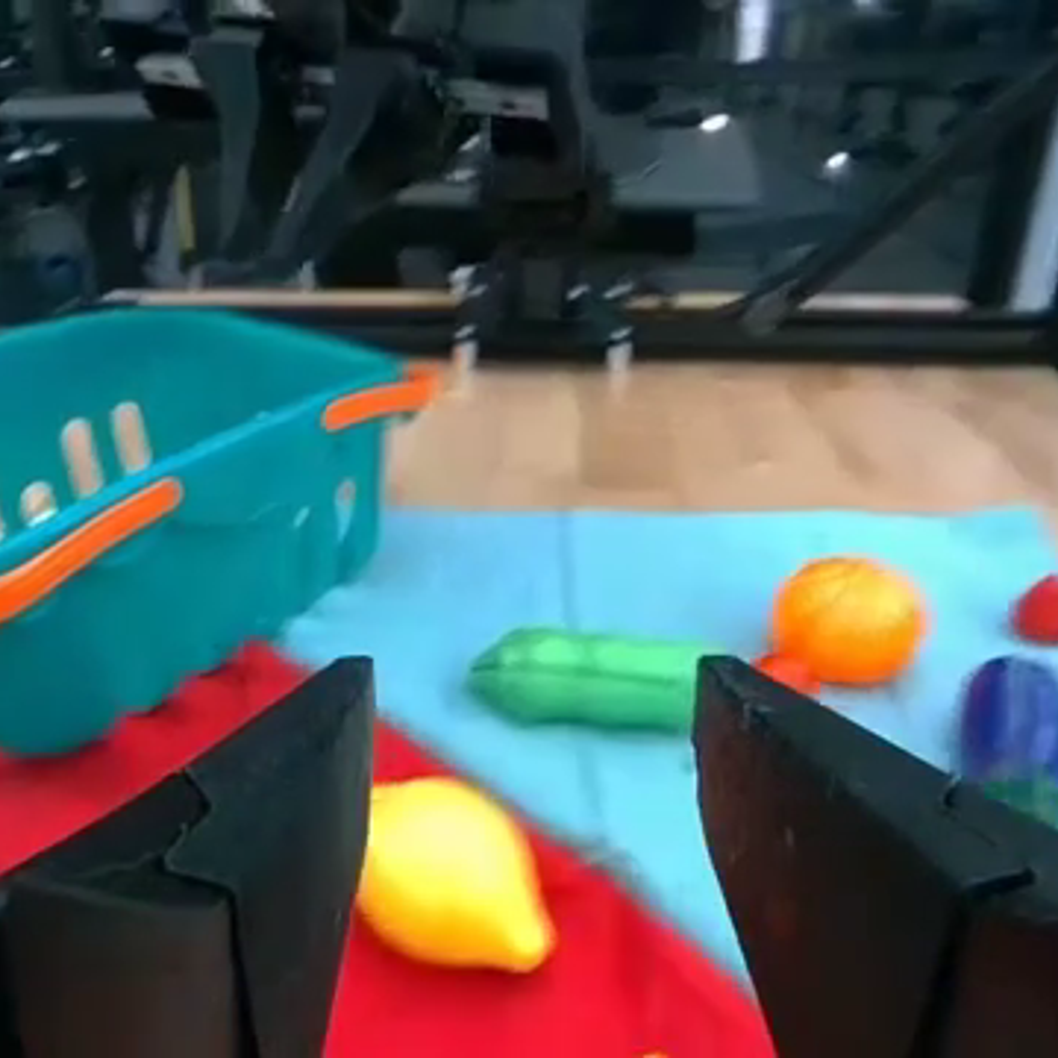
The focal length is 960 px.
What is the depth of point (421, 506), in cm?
47.9
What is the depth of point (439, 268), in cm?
96.2
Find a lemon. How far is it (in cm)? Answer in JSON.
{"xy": [439, 874], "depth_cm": 23.6}
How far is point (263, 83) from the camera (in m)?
0.348
